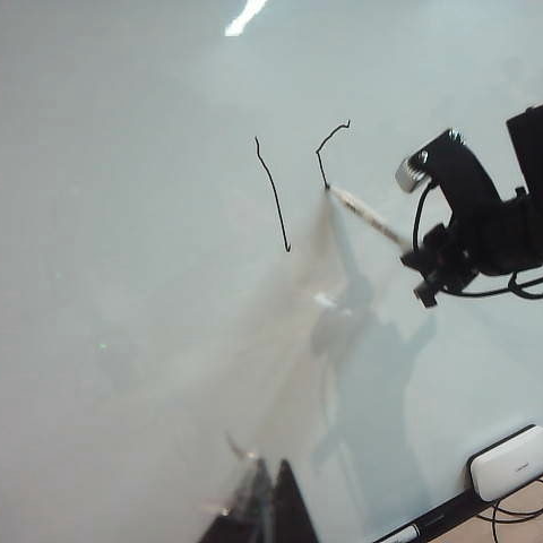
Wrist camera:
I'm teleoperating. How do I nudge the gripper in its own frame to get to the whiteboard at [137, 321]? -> Left: 17.2 cm / down: 20.6 cm / forward: 35.0 cm.
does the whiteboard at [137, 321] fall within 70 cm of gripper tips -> Yep.
